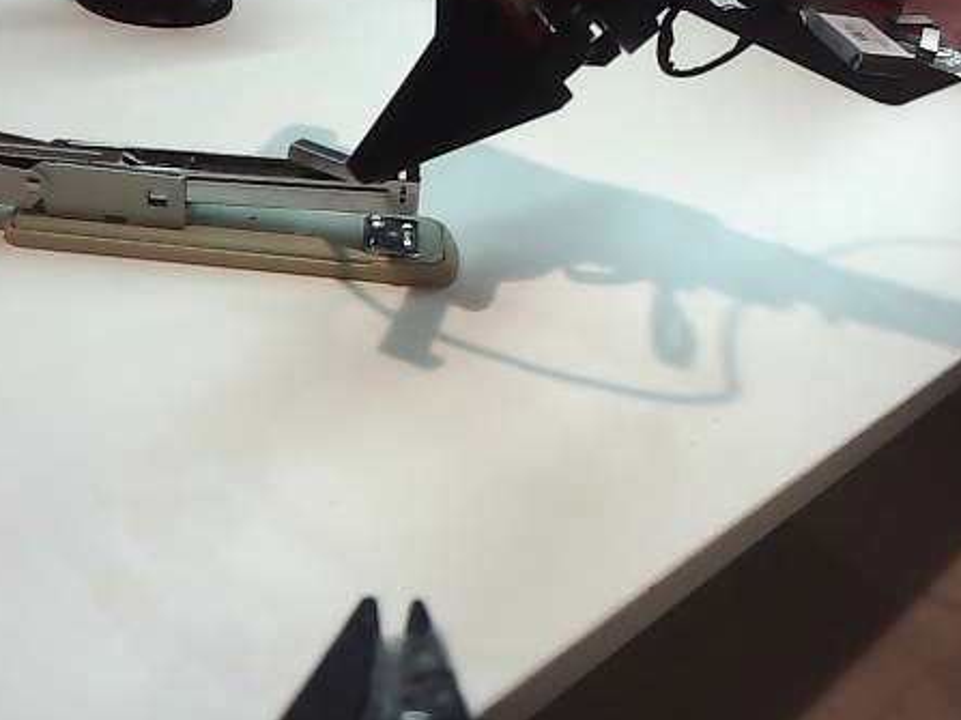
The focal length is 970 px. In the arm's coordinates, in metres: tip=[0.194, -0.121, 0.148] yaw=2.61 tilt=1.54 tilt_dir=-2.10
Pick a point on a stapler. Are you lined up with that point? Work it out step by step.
Stapler: at (209, 211)
Spot straight below the gripper: below the image
Gap right in the image: about -0.085 m
Gap up in the image: about 0.254 m
Image right, in the arm's axes = (cos(yaw), sin(yaw)) = (cos(2.61), sin(2.61)) = (-0.862, 0.507)
Image up, in the arm's axes = (-sin(yaw), cos(yaw)) = (-0.507, -0.862)
Move = gap right * image right + gap up * image up = -0.085 * (-0.862, 0.507) + 0.254 * (-0.507, -0.862) = (-0.056, -0.262) m
Goal = tip + move = (0.194, -0.121) + (-0.056, -0.262) = (0.138, -0.383) m
Length of the move = sqrt((-0.056)^2 + (-0.262)^2) = 0.268 m
Lined up (within 0.02 m)? 0.268 >= 0.02, so no
